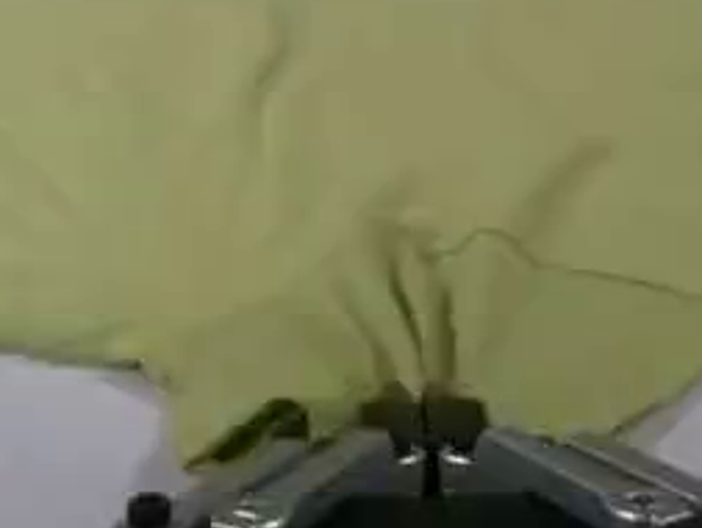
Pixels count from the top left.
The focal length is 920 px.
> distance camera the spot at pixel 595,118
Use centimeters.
36.8 cm
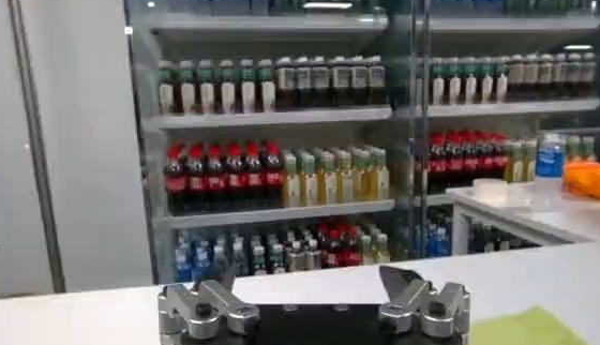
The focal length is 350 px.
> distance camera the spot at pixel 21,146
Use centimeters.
166.3 cm
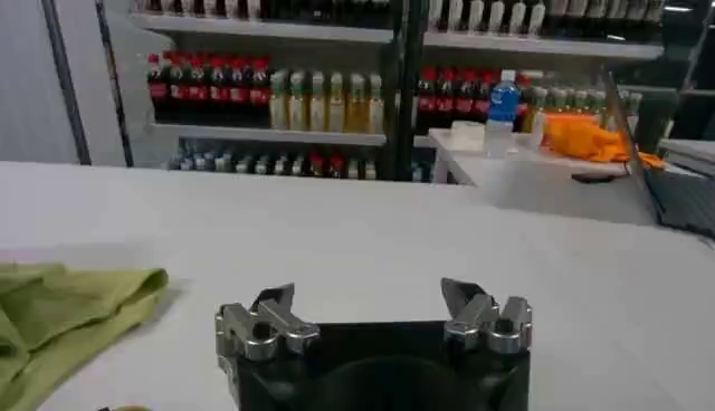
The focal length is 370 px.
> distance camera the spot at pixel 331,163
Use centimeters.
144.3 cm
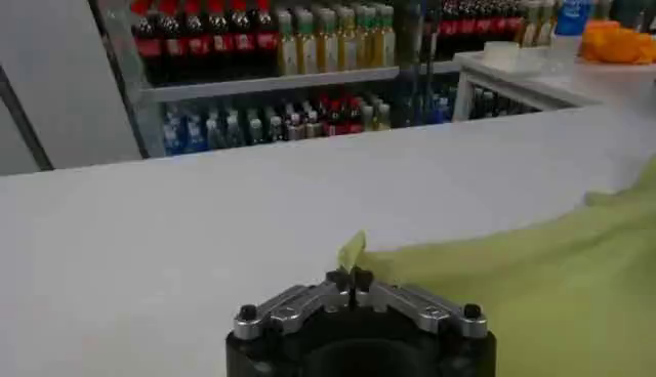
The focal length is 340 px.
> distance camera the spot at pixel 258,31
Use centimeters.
109.0 cm
